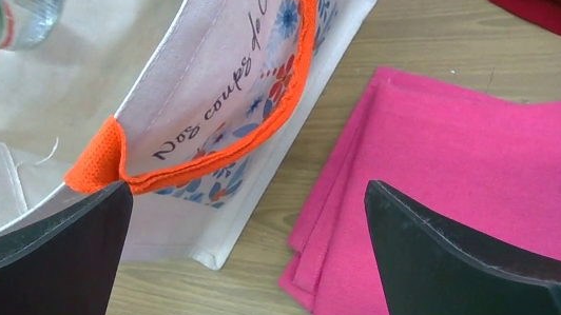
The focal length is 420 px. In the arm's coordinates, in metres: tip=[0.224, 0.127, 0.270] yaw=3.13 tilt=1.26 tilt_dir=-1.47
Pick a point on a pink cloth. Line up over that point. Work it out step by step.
Pink cloth: pixel (506, 169)
Going straight down, the gripper lands at: (345, 251)
Offset right in the picture ≈ 0.133 m
Offset up in the picture ≈ 0.060 m
Picture right, in the arm's axes = (cos(yaw), sin(yaw)) = (cos(3.13), sin(3.13)) = (-1.000, 0.012)
Picture up, in the arm's axes = (-sin(yaw), cos(yaw)) = (-0.012, -1.000)
Move = offset right · picture right + offset up · picture up = 0.133 · (-1.000, 0.012) + 0.060 · (-0.012, -1.000) = (-0.134, -0.058) m
New position = tip + move = (0.224, 0.127) + (-0.134, -0.058) = (0.090, 0.069) m
Distance to move = √((-0.134)² + (-0.058)²) = 0.146 m
Lined up before moving (within 0.02 m)? 0.146 ≥ 0.02, so no
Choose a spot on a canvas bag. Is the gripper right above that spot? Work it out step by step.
Canvas bag: pixel (167, 82)
Going straight down, the gripper lands at: (345, 251)
Offset right in the picture ≈ -0.055 m
Offset up in the picture ≈ 0.069 m
Picture right, in the arm's axes = (cos(yaw), sin(yaw)) = (cos(3.13), sin(3.13)) = (-1.000, 0.012)
Picture up, in the arm's axes = (-sin(yaw), cos(yaw)) = (-0.012, -1.000)
Move = offset right · picture right + offset up · picture up = -0.055 · (-1.000, 0.012) + 0.069 · (-0.012, -1.000) = (0.054, -0.070) m
New position = tip + move = (0.224, 0.127) + (0.054, -0.070) = (0.278, 0.057) m
Distance to move = √(0.054² + (-0.070)²) = 0.088 m
Lined up (within 0.02 m)? 0.088 ≥ 0.02, so no
